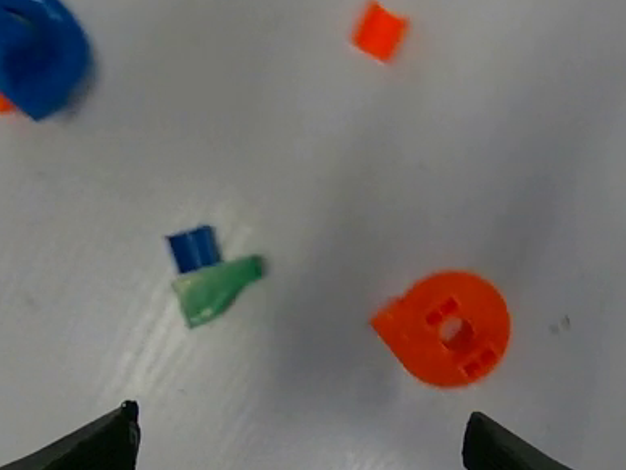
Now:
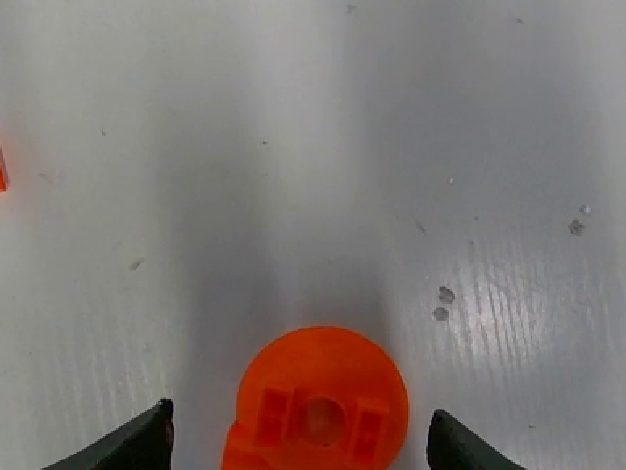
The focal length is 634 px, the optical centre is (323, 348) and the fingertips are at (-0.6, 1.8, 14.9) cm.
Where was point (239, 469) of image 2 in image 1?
[383, 328]
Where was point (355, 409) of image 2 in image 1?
[481, 342]
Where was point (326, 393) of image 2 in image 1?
[471, 321]
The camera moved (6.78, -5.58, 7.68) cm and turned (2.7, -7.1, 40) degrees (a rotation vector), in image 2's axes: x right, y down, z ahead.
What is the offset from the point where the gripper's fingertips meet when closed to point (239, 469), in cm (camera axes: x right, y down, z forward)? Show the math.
Same point in image 1: (383, 328)
Lens distortion: small
Without the rotation = (383, 328) rotated by (-2.7, 7.1, -40) degrees = (440, 294)
Shift in x = 440 - 239 = 201 px
Pixels from centre = 440 - 323 = 117 px
Depth = (focal length · move right - pixels from centre · move ahead) / shift = (634 · 6.78 - 117 · 7.68) / 201 = (4298.52 - 898.56) / 201 = 3399.96 / 201 = 16.9 cm
Right of the camera = (x - centre x) · depth / focal length = (239 - 323) · 16.9 / 634 = -2.2 cm
Down from the camera = (y - centre y) · depth / focal length = (469 - 348) · 16.9 / 634 = 3.2 cm
Offset = (right, down, depth) - fingertips = (-2.2, 3.2, 16.9) - (-0.6, 1.8, 14.9) = (-1.6, 1.4, 2.0) cm
Would closing now pinch that exact spot? no
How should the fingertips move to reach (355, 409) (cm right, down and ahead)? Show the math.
Same point in image 1: (481, 342)
Lens distortion: small
Without the rotation = (481, 342) rotated by (-2.7, 7.1, -40) degrees = (528, 239)
Shift in x = 528 - 355 = 173 px
Pixels from centre = 528 - 323 = 205 px
Depth = (focal length · move right - pixels from centre · move ahead) / shift = (634 · 6.78 - 205 · 7.68) / 173 = (4298.52 - 1574.4) / 173 = 2724.12 / 173 = 15.7 cm
Right of the camera = (x - centre x) · depth / focal length = (355 - 323) · 15.7 / 634 = 0.8 cm
Down from the camera = (y - centre y) · depth / focal length = (409 - 348) · 15.7 / 634 = 1.5 cm
Offset = (right, down, depth) - fingertips = (0.8, 1.5, 15.7) - (-0.6, 1.8, 14.9) = (1.4, -0.3, 0.8) cm
Would closing now pinch that exact spot? maybe
